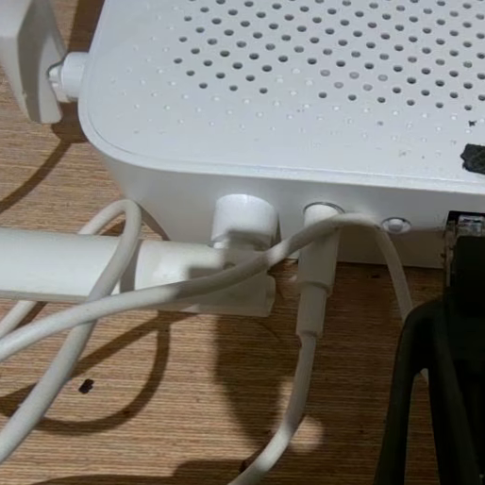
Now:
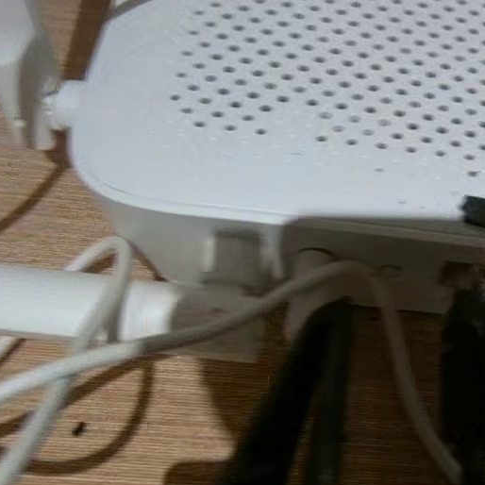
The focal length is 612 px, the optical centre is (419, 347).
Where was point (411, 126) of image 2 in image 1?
[410, 80]
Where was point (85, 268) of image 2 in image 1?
[95, 231]
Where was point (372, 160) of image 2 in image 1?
[372, 114]
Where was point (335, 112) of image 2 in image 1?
[334, 70]
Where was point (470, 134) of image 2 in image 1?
[468, 85]
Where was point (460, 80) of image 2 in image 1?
[456, 34]
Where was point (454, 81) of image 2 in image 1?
[450, 36]
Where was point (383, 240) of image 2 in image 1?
[386, 190]
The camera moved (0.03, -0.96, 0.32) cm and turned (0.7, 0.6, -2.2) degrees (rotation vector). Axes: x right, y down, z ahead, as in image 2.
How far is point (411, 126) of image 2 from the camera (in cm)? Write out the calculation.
In image 1: (410, 80)
Lens distortion: small
Corrected for the turn = (410, 80) rotated by (-0.7, -0.6, 2.2) degrees = (414, 89)
Shift in y = 89 - 126 = -37 px
Pixels from centre = 89 - 347 = -258 px
Depth = (focal length × move down - pixels from centre × move ahead) / shift = (612 × (-0.96) - (-258) × 0.32) / (-37) = (-587.52 - (-82.56)) / (-37) = -504.96 / (-37) = 13.6 cm
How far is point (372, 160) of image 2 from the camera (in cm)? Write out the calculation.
In image 1: (372, 114)
Lens distortion: small
Corrected for the turn = (372, 114) rotated by (-0.7, -0.6, 2.2) degrees = (375, 121)
Shift in y = 121 - 160 = -39 px
Pixels from centre = 121 - 347 = -226 px
Depth = (focal length × move down - pixels from centre × move ahead) / shift = (612 × (-0.96) - (-226) × 0.32) / (-39) = (-587.52 - (-72.32)) / (-39) = -515.2 / (-39) = 13.2 cm
